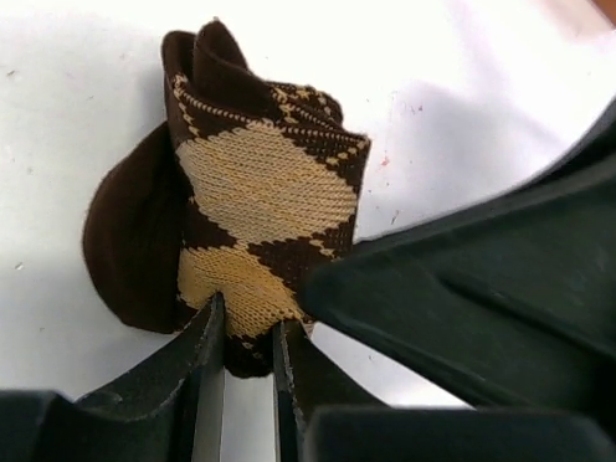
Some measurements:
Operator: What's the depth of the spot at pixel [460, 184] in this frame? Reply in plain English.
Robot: 0.286 meters.
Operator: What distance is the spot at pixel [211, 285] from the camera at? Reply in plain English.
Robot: The spot at pixel [211, 285] sits about 0.140 meters away.
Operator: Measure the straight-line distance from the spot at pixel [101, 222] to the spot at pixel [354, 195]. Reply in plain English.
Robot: It's about 0.078 meters.
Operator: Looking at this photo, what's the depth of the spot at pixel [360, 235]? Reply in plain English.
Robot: That's 0.230 meters.
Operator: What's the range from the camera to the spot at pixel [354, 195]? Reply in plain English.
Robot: The depth is 0.129 meters.
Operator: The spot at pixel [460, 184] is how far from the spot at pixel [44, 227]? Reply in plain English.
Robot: Straight line: 0.222 meters.
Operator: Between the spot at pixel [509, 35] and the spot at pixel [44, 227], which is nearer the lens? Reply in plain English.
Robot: The spot at pixel [44, 227].
